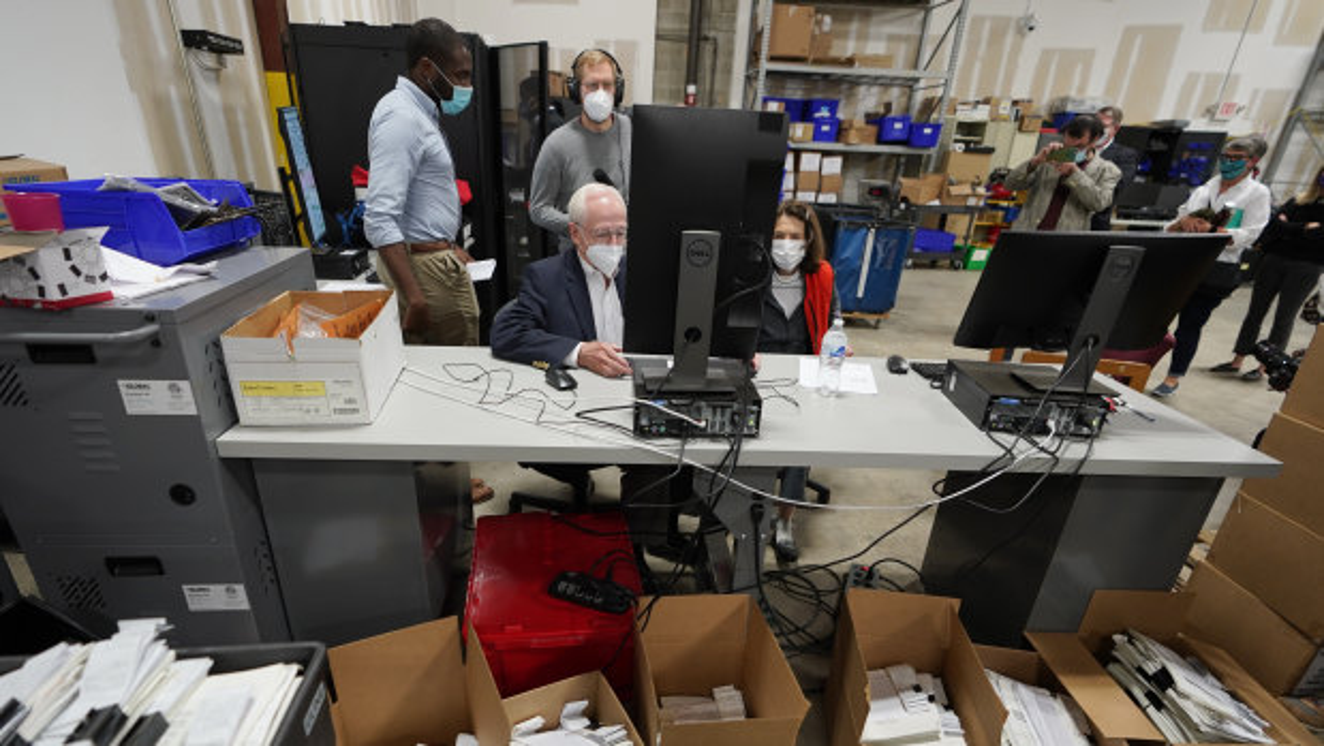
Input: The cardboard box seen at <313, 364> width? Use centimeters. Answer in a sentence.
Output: For the cardboard box seen at <313, 364>, the width is 31.9 centimeters.
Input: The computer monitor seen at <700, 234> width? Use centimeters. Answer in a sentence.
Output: For the computer monitor seen at <700, 234>, the width is 26.0 centimeters.
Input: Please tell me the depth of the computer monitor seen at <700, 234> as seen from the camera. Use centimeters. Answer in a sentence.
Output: From the viewpoint of this photo, the computer monitor seen at <700, 234> is 127.8 centimeters away.
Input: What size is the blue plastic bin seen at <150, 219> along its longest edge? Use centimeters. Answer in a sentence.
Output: At its longest, the blue plastic bin seen at <150, 219> measures roughly 49.0 centimeters.
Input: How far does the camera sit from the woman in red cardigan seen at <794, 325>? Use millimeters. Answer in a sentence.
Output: The range from the camera to the woman in red cardigan seen at <794, 325> is 2067 millimeters.
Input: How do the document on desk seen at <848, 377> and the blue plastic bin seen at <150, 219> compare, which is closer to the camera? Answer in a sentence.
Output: Between the blue plastic bin seen at <150, 219> and the document on desk seen at <848, 377>, the nearer to the camera turns out to be the blue plastic bin.
